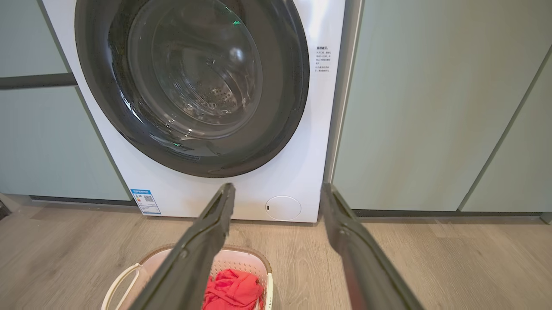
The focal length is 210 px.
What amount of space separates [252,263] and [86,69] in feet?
1.836

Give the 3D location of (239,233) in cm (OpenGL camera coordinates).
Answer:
(-11.0, -26.2, -69.5)

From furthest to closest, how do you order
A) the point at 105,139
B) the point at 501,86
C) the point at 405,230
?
the point at 405,230 > the point at 105,139 > the point at 501,86

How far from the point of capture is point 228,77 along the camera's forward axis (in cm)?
48.5

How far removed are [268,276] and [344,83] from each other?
0.443 metres

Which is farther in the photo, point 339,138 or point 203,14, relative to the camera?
point 339,138

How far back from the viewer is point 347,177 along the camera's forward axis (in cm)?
61.0

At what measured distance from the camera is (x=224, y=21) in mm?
421

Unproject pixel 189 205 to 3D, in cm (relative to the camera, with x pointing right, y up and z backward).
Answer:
(-27.3, -16.9, -69.1)

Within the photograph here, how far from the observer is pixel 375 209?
67.5cm

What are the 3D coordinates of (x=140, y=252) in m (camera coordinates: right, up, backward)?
(-0.407, -0.304, -0.642)

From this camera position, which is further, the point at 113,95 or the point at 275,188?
the point at 275,188

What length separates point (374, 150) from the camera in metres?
0.562

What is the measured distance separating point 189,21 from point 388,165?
596 mm

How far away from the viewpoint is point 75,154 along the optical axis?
0.625 metres

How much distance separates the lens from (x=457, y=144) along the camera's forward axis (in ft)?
1.800

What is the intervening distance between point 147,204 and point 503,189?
114.2cm

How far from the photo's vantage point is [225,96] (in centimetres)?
51.2

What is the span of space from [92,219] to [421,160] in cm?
111.5

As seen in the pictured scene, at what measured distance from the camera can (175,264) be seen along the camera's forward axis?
0.222 ft

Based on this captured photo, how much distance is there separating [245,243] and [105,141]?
1.645 feet

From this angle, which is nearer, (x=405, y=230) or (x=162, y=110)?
(x=162, y=110)

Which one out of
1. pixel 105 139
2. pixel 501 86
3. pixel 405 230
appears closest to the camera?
pixel 501 86
